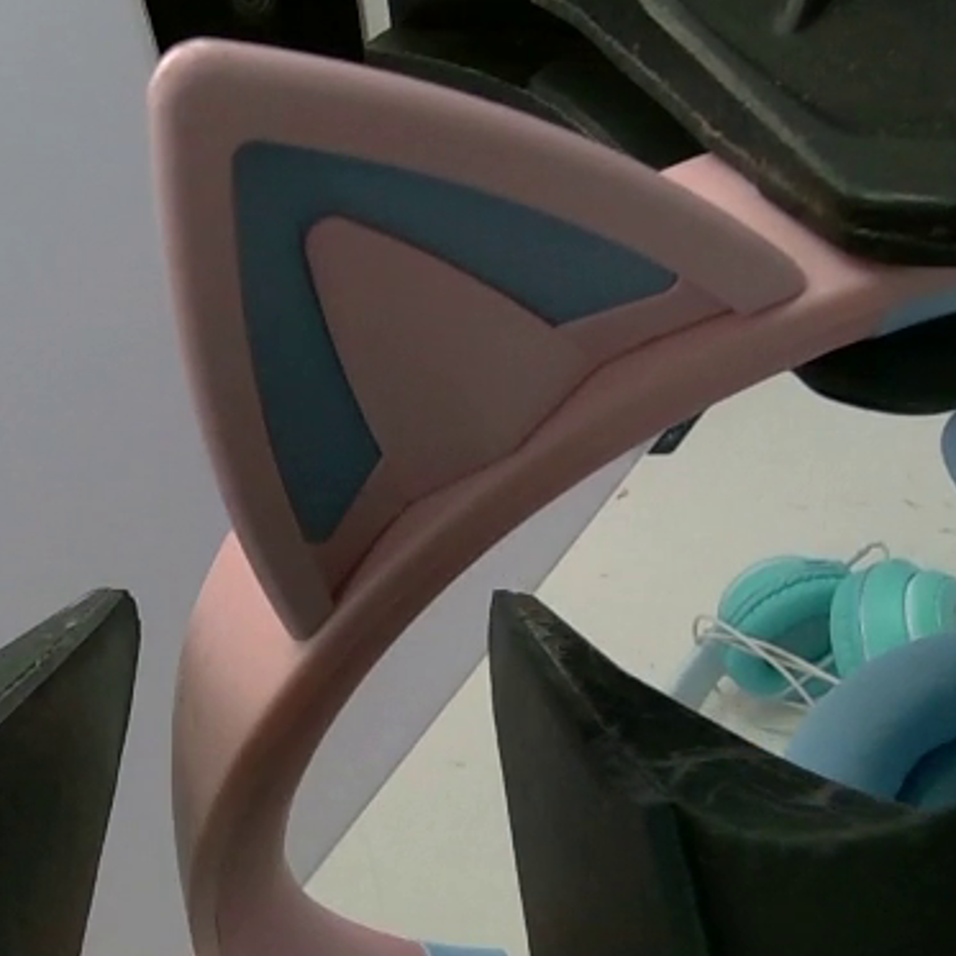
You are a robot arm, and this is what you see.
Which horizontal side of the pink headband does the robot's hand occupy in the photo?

left

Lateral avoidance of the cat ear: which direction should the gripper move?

left

